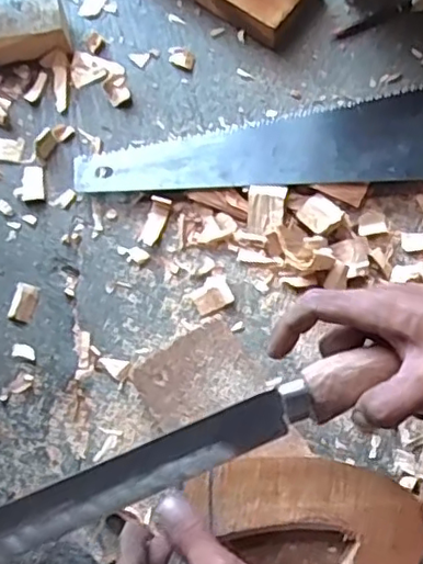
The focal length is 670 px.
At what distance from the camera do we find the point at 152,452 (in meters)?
0.39

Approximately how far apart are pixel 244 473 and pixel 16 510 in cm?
14.8

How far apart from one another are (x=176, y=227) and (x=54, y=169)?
117mm

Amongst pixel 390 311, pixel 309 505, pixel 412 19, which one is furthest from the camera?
pixel 412 19

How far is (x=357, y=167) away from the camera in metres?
0.54

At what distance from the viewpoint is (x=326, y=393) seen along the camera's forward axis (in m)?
0.39

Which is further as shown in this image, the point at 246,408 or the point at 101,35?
the point at 101,35

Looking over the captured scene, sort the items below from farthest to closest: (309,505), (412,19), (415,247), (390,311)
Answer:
1. (412,19)
2. (415,247)
3. (309,505)
4. (390,311)

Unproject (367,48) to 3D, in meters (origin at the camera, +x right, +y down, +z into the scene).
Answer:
(0.141, -0.209, 0.593)

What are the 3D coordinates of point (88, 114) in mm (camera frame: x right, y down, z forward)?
(-103, -143, 593)

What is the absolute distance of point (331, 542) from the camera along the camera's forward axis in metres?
0.46

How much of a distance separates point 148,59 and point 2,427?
1.084 feet

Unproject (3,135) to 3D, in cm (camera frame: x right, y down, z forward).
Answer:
(-17.3, -12.4, 59.6)

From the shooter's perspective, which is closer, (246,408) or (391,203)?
(246,408)

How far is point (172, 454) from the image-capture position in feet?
1.27

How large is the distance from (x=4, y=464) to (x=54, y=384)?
0.07 meters

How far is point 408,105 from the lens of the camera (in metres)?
0.55

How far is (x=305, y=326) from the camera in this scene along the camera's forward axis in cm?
40.9

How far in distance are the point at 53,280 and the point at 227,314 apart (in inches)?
5.67

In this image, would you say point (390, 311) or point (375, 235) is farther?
point (375, 235)

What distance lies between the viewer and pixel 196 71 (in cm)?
59.9

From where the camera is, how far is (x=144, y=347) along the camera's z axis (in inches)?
21.23

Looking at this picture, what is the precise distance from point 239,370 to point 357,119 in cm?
23.3
